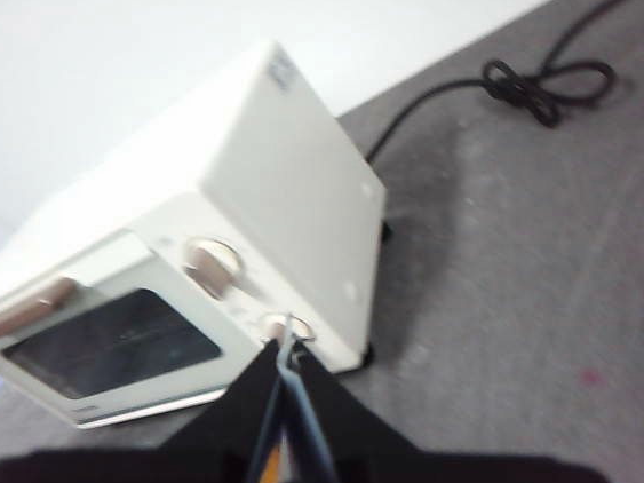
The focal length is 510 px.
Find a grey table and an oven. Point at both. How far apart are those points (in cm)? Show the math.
Grey table: pixel (507, 323), depth ~ 34.8 cm
Oven: pixel (256, 197), depth ~ 32.6 cm
Gap in the image plane ~ 18.6 cm
Depth gap = 34.8 - 32.6 = 2.2 cm
Distance = sqrt(gap in the image plane**2 + depth gap**2) = sqrt(18.6**2 + 2.2**2) = 18.7 cm
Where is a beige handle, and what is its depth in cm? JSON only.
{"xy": [18, 313], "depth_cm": 36.9}
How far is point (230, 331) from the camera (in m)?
0.364
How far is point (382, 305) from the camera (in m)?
0.437
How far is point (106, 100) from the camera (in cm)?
85.6
